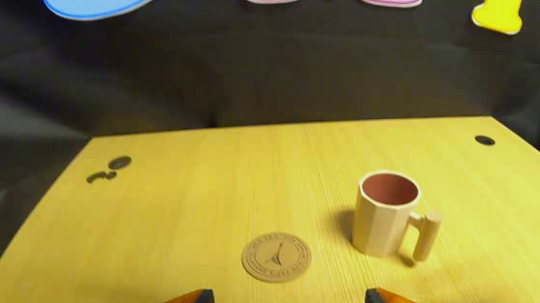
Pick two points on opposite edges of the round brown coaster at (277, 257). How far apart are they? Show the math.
Physical size ≈ 9.1 cm
Opposite edges: (241, 257), (311, 257)
Size in pixels = 311 − 241 = 70 px
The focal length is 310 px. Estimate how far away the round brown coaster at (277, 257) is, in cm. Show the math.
Depth = focal length × physical size ÷ size in pixels = 310 × 9.1 ÷ 70 = 40.3 cm
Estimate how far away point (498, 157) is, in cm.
62.3
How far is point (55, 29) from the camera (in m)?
0.439
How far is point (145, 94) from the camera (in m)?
0.597
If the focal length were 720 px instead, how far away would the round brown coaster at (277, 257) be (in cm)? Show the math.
Depth = focal length × physical size ÷ size in pixels = 720 × 9.1 ÷ 70 = 93.6 cm
